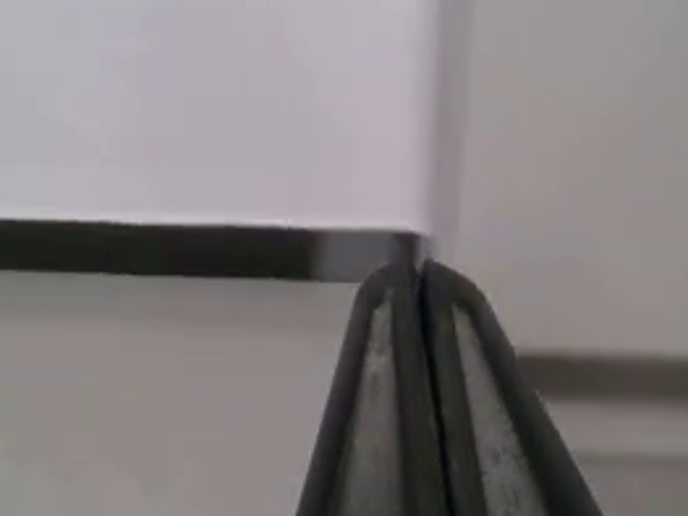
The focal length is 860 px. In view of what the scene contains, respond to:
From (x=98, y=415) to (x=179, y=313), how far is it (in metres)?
0.150

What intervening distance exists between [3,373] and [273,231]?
0.304 meters

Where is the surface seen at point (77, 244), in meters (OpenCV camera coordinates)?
(-0.292, -0.012, 0.929)

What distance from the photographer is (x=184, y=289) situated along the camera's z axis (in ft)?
3.015

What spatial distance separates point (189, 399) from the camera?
0.799m

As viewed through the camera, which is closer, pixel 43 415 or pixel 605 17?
pixel 605 17

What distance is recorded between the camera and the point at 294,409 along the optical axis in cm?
79.1

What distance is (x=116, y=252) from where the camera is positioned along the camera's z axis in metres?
0.930

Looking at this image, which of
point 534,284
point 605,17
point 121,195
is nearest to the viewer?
point 605,17

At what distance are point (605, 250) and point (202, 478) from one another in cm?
38.4

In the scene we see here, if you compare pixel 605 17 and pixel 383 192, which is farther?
pixel 383 192

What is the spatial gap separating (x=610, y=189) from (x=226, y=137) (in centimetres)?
41.3

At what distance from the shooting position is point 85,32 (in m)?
0.806

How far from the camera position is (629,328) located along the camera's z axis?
0.647 meters

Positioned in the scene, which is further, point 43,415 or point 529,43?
point 43,415

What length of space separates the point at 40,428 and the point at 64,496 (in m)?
0.087

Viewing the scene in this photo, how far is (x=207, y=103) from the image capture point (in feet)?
2.750

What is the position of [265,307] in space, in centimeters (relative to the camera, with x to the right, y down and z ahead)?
(-8.5, 5.4, 89.5)

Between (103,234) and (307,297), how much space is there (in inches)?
9.01

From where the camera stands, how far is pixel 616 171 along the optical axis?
0.570 m

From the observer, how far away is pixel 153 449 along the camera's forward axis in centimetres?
75.3

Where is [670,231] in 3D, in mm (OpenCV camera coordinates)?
(225, -17, 594)

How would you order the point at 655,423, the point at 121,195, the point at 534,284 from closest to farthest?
the point at 534,284, the point at 655,423, the point at 121,195
